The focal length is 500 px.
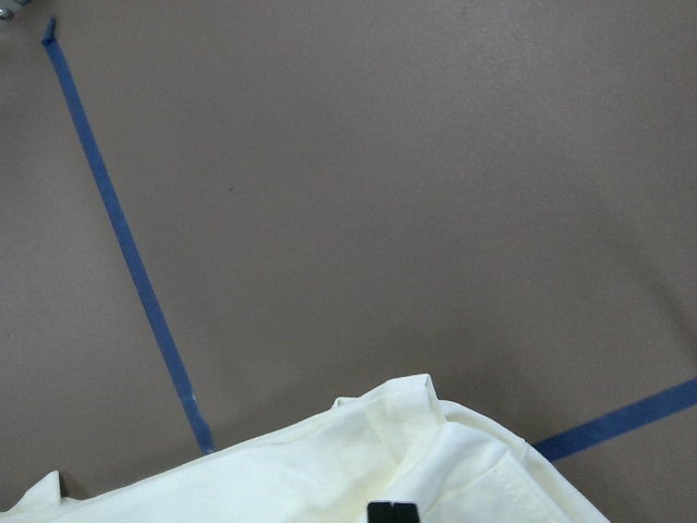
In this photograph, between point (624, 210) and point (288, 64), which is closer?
point (624, 210)

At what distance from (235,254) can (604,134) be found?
19.2 cm

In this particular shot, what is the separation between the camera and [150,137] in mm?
300

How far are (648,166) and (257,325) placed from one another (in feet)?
0.66

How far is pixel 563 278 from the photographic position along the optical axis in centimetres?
22.6

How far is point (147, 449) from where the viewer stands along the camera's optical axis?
0.929ft

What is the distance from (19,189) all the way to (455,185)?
0.919 ft

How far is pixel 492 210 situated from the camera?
238 mm

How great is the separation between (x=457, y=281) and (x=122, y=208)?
0.20m

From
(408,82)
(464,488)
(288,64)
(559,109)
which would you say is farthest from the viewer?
(288,64)

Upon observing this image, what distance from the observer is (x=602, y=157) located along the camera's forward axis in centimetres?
22.5

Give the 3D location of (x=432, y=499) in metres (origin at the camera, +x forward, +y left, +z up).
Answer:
(0.207, -0.034, -0.099)

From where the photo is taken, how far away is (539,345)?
227mm

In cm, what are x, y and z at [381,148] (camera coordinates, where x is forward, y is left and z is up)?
(25.7, -1.6, 5.7)

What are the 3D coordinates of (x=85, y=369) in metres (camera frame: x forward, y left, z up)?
(0.301, 0.158, -0.066)

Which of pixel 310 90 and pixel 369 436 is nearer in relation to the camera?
pixel 369 436

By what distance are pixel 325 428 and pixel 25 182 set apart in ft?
0.84

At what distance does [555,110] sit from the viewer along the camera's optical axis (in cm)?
23.3

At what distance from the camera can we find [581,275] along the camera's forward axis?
0.735 ft

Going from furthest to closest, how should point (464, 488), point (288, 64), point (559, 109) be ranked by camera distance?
1. point (288, 64)
2. point (559, 109)
3. point (464, 488)

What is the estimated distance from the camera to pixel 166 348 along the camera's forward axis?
285 millimetres

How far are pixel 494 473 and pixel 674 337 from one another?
0.10 m
